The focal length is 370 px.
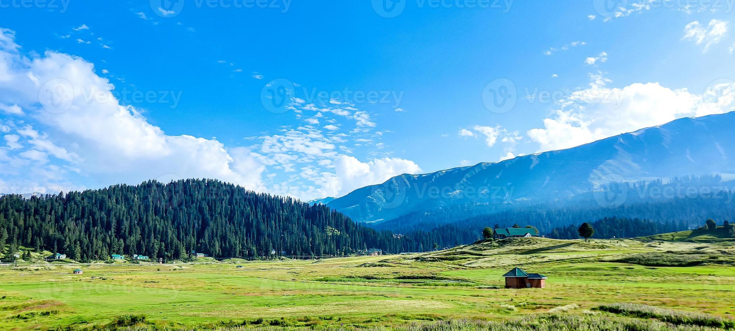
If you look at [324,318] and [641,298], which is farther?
[641,298]

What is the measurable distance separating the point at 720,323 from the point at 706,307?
1313cm

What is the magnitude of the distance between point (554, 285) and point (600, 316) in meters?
38.5

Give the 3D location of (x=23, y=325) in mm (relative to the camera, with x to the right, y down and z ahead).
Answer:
(-32740, 15191, 35562)

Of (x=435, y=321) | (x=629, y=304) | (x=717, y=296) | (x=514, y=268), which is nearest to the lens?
(x=435, y=321)

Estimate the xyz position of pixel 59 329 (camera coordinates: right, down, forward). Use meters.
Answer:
(-26.65, 14.17, 32.34)

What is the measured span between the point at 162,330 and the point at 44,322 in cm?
1628

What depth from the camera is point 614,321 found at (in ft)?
96.7

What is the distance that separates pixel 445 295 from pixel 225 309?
31.2 metres

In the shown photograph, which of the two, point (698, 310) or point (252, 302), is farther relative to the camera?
point (252, 302)

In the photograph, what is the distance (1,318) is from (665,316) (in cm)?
6371

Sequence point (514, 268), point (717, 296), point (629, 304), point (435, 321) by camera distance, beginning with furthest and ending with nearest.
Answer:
1. point (514, 268)
2. point (717, 296)
3. point (629, 304)
4. point (435, 321)

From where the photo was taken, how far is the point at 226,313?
130 feet

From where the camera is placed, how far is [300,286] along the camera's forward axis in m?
76.3

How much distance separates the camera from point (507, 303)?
4572 cm

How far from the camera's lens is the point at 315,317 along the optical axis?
1416 inches

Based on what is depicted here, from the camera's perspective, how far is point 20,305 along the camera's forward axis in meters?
46.0

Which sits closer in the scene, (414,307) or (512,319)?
(512,319)

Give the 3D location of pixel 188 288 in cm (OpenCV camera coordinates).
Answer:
(-3359, 2302, 7019)

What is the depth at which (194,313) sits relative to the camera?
39562 millimetres

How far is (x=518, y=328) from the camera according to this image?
27.0 metres

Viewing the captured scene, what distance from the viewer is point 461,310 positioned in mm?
39656

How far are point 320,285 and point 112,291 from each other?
36.7 m
